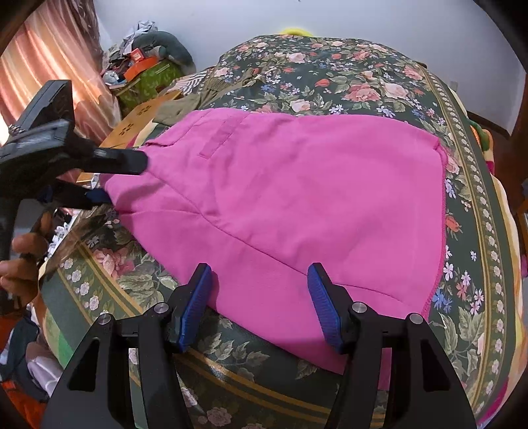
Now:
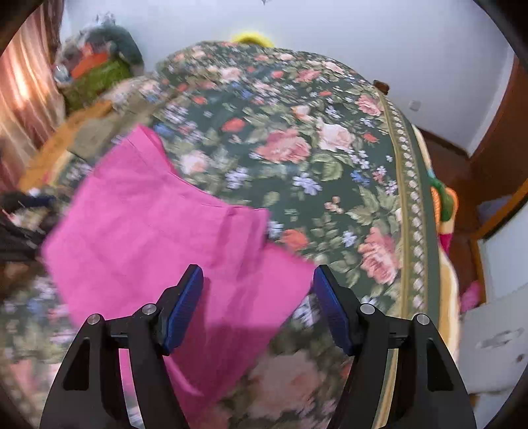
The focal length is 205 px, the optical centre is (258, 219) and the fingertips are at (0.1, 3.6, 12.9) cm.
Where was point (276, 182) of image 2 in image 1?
[365, 110]
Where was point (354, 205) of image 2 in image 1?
[419, 127]
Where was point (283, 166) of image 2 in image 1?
[366, 102]
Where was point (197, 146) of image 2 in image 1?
[299, 96]
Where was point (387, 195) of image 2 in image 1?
[439, 125]
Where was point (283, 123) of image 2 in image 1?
[358, 80]
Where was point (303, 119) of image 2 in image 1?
[370, 79]
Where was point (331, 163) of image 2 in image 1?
[397, 103]
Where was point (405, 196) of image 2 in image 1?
[452, 126]
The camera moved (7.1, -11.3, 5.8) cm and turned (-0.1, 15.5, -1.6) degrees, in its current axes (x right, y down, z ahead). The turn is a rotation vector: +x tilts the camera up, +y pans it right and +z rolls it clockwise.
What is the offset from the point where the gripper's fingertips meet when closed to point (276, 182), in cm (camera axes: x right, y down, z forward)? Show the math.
Match in image 1: (365, 110)
Lens distortion: too large to triangulate
Depth ≈ 20.7 cm
Right of the camera = (x - centre x) × depth / focal length = (276 - 258) × 20.7 / 205 = 1.8 cm
Down from the camera = (y - centre y) × depth / focal length = (182 - 219) × 20.7 / 205 = -3.7 cm
Offset = (right, down, depth) - fingertips = (1.8, -3.7, 20.7) - (0.1, 3.6, 12.9) = (1.7, -7.3, 7.8) cm
Between the fingers? no
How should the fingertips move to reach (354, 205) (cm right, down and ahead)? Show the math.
Match in image 1: (419, 127)
Lens distortion: too large to triangulate
Depth ≈ 20.1 cm
Right of the camera ≈ 10.3 cm
Down from the camera ≈ -1.5 cm
Offset = (right, down, depth) - fingertips = (10.3, -1.5, 20.1) - (0.1, 3.6, 12.9) = (10.2, -5.1, 7.2) cm
Between the fingers? no
